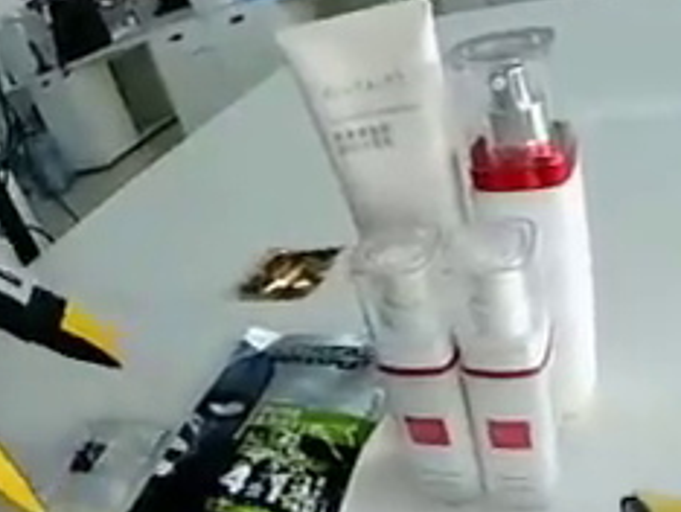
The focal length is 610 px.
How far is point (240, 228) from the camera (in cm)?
54.6
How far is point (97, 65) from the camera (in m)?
3.508
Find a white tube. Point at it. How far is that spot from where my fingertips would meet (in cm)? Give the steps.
Where the fingertips would meet: pixel (341, 490), depth ~ 12.8 cm
White tube: pixel (368, 68), depth ~ 21.2 cm
Forward = object depth - fingertip depth = 21.2 - 12.8 = 8.4 cm
Right of the fingertips ~ 1.6 cm
Down from the fingertips ~ -11.7 cm
Total distance = sqrt(forward**2 + right**2 + down**2) = sqrt(8.4**2 + 1.6**2 + (-11.7)**2) = 14.5 cm
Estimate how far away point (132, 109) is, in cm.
372.2
